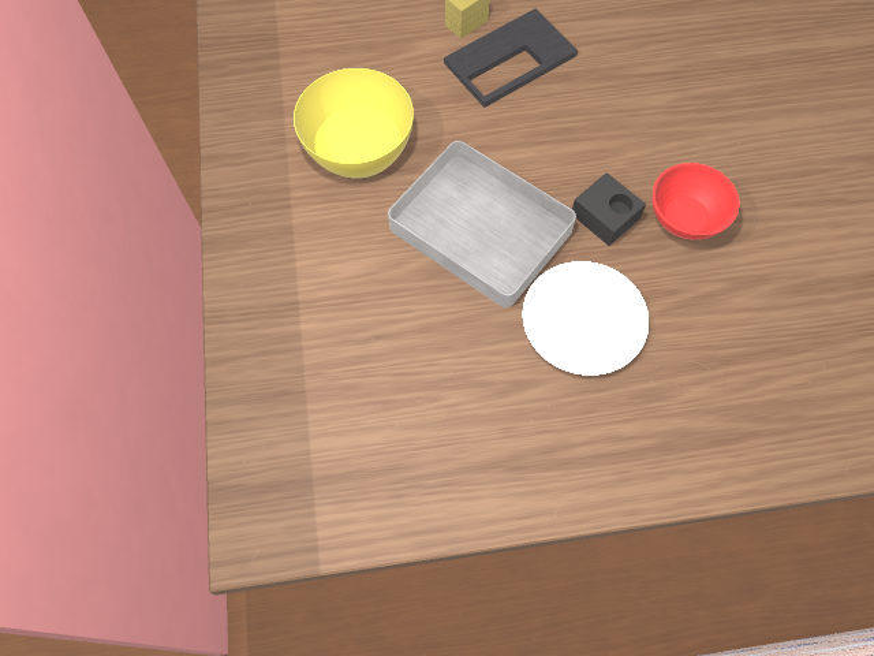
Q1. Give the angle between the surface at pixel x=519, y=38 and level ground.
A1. roughly 1 degree

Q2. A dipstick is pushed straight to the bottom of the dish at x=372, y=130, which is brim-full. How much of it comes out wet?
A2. roughly 5 cm

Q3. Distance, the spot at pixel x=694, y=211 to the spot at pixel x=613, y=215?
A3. roughly 11 cm

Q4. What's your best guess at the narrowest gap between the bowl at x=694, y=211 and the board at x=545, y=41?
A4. roughly 23 cm

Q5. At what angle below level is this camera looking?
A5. roughly 66 degrees

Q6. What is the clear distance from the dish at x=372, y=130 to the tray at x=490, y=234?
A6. roughly 4 cm

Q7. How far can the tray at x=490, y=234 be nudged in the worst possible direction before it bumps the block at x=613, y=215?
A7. roughly 1 cm

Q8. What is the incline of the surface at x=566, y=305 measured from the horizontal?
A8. roughly 0 degrees

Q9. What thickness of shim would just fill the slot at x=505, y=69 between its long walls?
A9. roughly 4 cm

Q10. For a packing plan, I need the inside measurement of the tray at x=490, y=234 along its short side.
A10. roughly 14 cm

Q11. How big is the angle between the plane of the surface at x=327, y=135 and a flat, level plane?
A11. roughly 0 degrees

